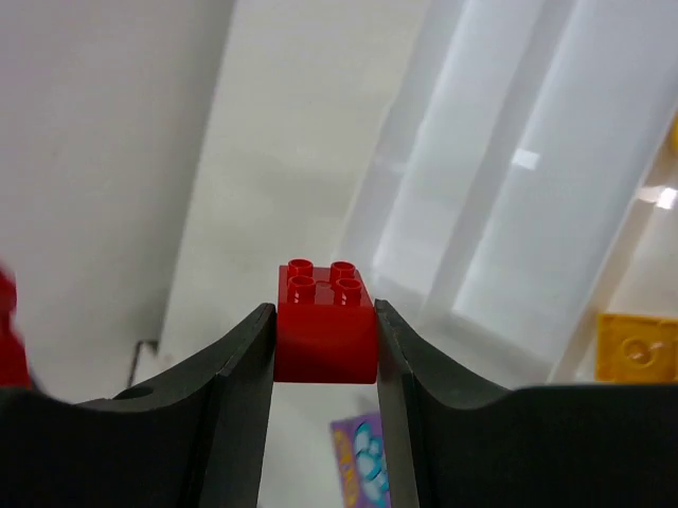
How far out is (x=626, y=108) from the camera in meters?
0.210

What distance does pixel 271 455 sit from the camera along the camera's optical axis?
15.90 inches

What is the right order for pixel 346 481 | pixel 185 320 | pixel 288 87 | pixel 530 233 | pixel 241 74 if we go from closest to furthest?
pixel 530 233, pixel 346 481, pixel 288 87, pixel 241 74, pixel 185 320

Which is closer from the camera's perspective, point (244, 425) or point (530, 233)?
point (244, 425)

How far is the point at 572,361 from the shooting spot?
0.696 ft

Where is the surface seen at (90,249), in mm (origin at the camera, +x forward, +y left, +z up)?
(623, 376, 12)

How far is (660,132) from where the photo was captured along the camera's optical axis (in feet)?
0.649

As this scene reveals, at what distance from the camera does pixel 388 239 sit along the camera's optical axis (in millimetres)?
319

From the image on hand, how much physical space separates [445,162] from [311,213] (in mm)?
152

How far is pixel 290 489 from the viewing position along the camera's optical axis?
0.377 metres

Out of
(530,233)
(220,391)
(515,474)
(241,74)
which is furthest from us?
(241,74)

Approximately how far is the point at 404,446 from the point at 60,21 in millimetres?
676

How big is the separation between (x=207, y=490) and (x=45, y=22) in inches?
26.02

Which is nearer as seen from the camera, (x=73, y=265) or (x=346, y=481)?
(x=346, y=481)

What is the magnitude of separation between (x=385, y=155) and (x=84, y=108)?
0.493 metres

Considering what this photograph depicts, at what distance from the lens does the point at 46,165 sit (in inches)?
22.04

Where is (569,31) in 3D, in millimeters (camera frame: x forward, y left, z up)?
(235, -130, 129)

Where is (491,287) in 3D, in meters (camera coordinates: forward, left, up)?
(0.253, -0.091, -0.018)

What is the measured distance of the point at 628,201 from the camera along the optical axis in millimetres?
205

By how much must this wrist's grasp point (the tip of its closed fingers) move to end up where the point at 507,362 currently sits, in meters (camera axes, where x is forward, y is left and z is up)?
(0.091, -0.101, -0.042)

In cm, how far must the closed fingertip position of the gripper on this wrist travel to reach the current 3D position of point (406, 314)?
15.9

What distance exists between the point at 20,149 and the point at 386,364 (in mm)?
633

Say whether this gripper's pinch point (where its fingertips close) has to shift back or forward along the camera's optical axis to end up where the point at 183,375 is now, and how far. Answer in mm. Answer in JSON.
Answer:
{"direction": "back", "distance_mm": 65}

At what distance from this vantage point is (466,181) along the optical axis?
10.78 inches

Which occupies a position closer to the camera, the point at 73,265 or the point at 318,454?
the point at 318,454

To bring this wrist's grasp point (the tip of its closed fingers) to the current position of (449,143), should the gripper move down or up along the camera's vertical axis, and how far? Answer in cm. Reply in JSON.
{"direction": "up", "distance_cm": 9.8}

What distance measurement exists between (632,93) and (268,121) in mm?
365
